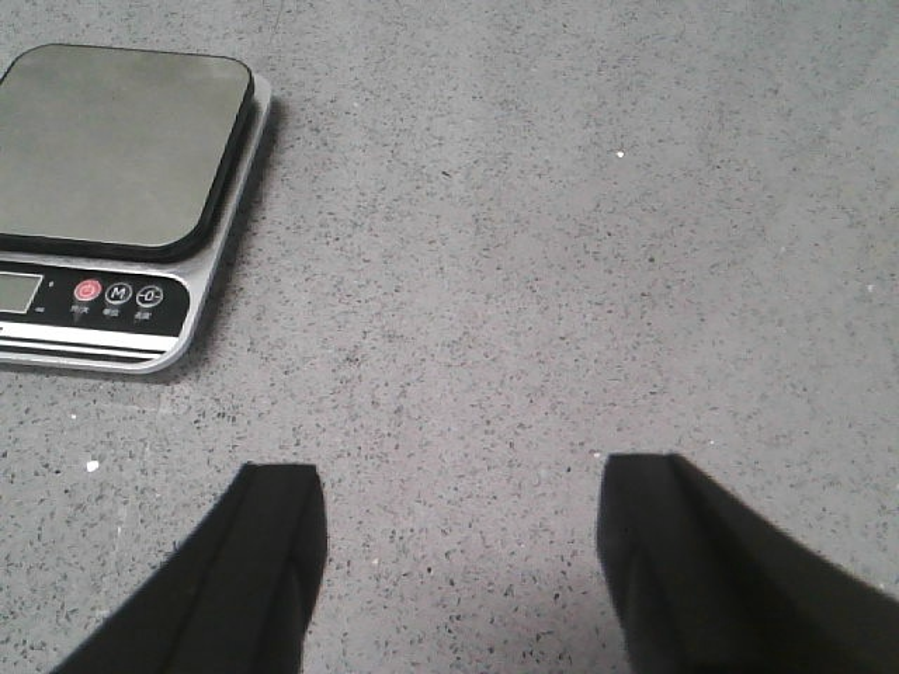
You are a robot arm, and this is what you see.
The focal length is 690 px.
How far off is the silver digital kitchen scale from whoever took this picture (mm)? 347 millimetres
